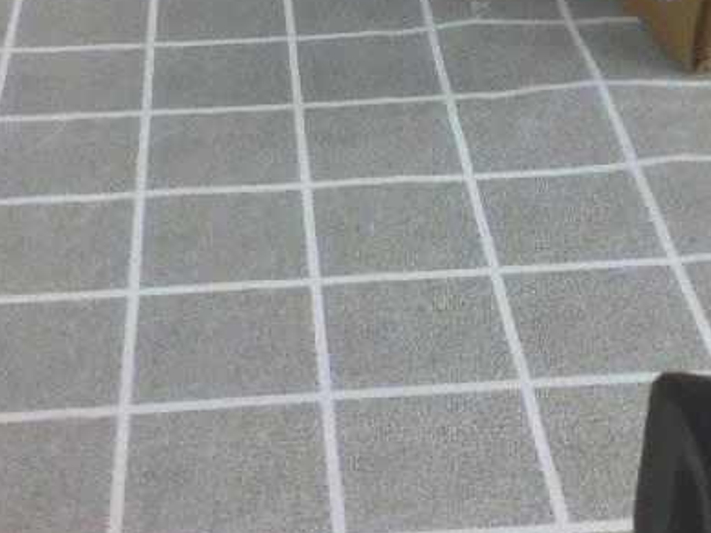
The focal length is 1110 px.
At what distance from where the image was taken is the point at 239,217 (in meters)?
0.311

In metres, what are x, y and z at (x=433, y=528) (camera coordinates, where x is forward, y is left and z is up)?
(0.243, -0.017, -0.056)

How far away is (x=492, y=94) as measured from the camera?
13.82 inches

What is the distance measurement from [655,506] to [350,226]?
202mm

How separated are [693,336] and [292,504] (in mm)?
110

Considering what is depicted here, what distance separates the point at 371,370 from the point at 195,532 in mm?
59

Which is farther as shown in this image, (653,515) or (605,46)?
(605,46)

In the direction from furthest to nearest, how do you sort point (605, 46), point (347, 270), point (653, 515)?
point (605, 46)
point (347, 270)
point (653, 515)

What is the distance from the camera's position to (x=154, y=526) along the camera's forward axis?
0.794 feet

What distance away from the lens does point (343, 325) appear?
0.928 feet

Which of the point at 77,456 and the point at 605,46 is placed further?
the point at 605,46

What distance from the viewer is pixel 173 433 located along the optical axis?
25.9cm

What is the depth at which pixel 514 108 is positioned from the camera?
346mm

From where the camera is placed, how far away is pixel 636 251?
0.993ft

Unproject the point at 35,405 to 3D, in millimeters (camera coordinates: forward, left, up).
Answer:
(264, 76, -33)

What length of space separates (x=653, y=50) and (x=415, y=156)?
0.096 meters

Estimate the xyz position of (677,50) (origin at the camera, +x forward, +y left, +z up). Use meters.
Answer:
(0.360, -0.103, 0.069)

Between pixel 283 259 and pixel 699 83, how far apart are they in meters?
0.151

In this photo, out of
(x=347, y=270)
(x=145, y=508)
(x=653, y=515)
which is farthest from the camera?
(x=347, y=270)

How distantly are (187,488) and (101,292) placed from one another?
0.066m

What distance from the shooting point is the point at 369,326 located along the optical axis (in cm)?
28.3

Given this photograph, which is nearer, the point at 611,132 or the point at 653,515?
the point at 653,515

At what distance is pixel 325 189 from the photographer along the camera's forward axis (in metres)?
0.319
